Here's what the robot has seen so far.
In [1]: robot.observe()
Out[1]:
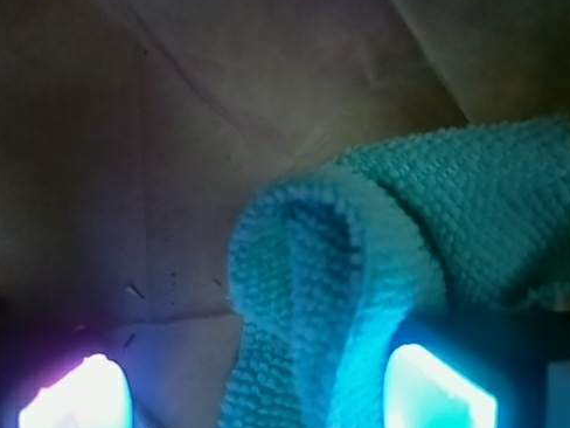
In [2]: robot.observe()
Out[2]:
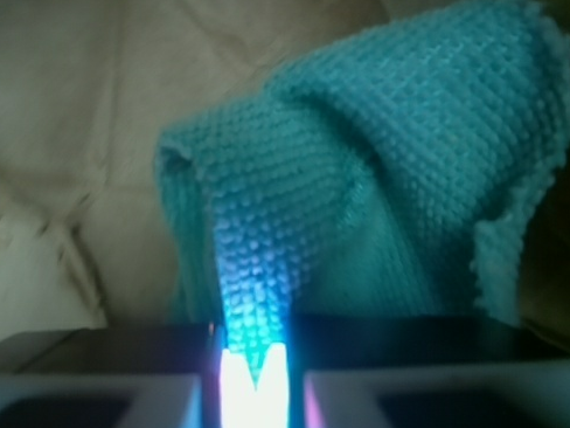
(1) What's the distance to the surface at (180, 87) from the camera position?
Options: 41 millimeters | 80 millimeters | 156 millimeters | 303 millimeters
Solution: 80 millimeters
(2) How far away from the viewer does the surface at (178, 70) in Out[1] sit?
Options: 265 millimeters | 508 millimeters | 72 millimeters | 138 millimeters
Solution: 72 millimeters
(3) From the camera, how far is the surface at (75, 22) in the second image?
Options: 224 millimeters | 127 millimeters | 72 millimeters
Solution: 72 millimeters
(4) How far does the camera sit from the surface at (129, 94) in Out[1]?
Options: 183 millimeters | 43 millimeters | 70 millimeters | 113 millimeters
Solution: 70 millimeters
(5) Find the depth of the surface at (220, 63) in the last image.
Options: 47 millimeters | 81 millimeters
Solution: 81 millimeters
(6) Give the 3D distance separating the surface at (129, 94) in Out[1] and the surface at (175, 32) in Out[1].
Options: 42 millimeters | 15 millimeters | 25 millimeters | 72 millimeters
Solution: 15 millimeters
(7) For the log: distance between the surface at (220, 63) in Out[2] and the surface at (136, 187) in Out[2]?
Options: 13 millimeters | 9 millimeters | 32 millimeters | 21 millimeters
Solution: 32 millimeters
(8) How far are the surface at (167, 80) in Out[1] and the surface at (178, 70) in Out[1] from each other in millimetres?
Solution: 3 millimeters.
